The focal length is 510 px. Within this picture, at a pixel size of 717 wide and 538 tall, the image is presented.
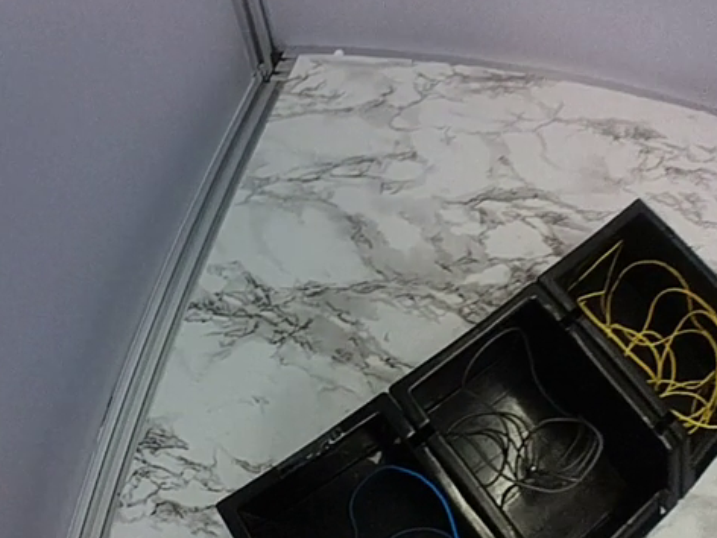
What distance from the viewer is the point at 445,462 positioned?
0.866 ft

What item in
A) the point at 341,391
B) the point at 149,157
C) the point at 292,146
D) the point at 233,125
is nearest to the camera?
the point at 341,391

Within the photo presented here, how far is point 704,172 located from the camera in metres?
0.46

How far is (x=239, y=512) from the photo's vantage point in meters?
0.26

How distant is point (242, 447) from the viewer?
355mm

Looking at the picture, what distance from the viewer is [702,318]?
0.33 meters

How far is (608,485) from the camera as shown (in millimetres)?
315

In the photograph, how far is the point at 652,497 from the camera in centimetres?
27.3

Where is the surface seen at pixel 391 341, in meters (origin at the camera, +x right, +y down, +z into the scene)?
(0.025, 0.055, 0.392)

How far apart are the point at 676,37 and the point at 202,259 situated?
22.31 inches

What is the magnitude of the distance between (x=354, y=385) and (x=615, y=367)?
18.7 centimetres

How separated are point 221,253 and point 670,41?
1.780 feet

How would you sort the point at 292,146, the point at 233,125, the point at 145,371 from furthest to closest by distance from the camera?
the point at 233,125 → the point at 292,146 → the point at 145,371

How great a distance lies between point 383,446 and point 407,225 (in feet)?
0.64

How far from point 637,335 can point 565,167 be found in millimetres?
186

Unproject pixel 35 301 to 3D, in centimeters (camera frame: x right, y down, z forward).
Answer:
(-23.6, 2.0, 32.4)

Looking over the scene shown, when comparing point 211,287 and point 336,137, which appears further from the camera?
point 336,137

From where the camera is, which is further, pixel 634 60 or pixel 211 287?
pixel 634 60

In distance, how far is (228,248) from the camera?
451 millimetres

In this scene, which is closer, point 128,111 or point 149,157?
point 128,111

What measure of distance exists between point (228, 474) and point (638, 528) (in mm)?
288

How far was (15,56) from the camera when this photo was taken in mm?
267

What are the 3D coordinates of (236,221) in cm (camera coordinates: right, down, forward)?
(-11.3, -4.5, 46.7)
